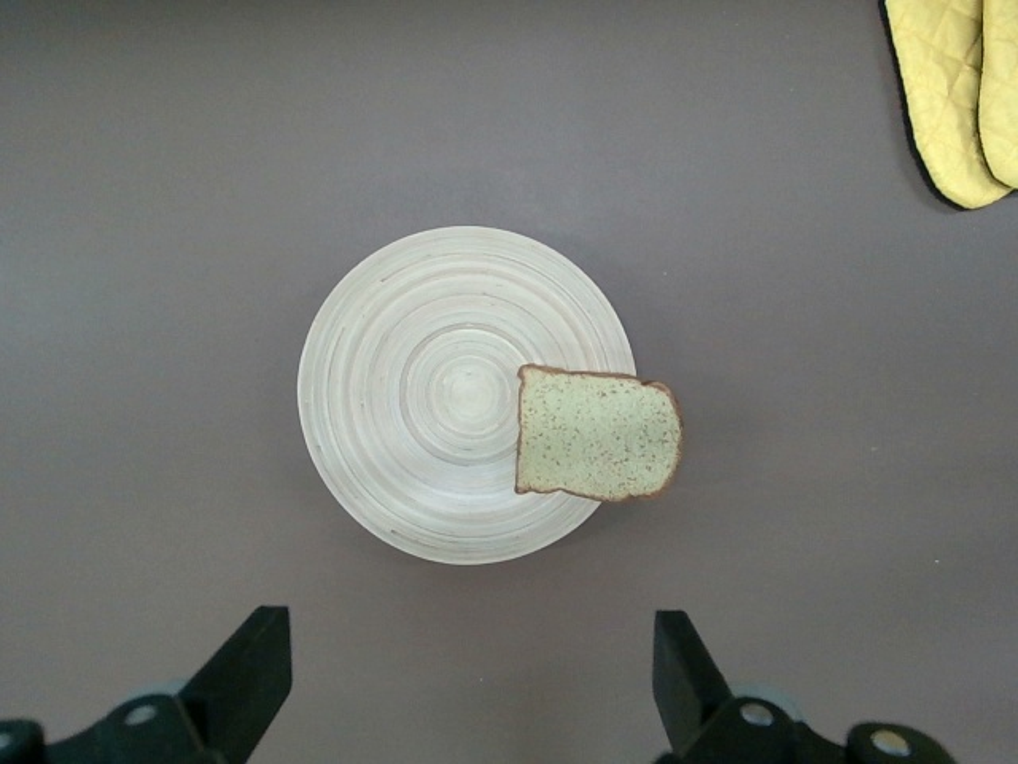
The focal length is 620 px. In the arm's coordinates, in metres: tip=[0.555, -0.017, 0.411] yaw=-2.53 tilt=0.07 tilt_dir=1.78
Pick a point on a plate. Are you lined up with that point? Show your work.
Plate: at (415, 400)
Spot straight below the gripper: (515, 388)
Gap right in the picture ≈ -0.092 m
Gap up in the picture ≈ -0.010 m
Picture right, in the arm's axes = (cos(yaw), sin(yaw)) = (cos(-2.53), sin(-2.53)) = (-0.819, -0.574)
Picture up, in the arm's axes = (-sin(yaw), cos(yaw)) = (0.574, -0.819)
Move = gap right × picture right + gap up × picture up = -0.092 × (-0.819, -0.574) + (-0.010) × (0.574, -0.819) = (0.070, 0.061) m
New position = tip + move = (0.555, -0.017) + (0.070, 0.061) = (0.625, 0.044) m
Length of the move = √(0.070² + 0.061²) = 0.093 m
Lined up (within 0.02 m)? 0.093 ≥ 0.02, so no
